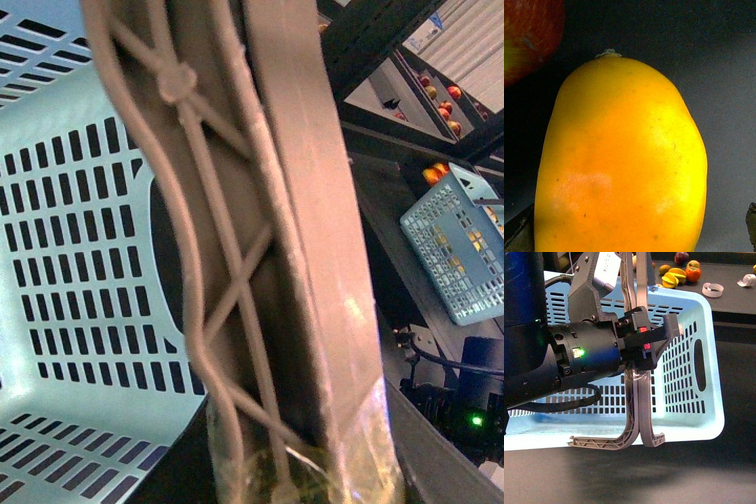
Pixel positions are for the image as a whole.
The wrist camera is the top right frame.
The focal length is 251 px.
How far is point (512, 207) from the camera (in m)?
0.125
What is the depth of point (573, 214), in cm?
7.6
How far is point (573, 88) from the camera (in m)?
0.084
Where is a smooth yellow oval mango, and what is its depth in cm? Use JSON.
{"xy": [618, 188], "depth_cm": 7.4}
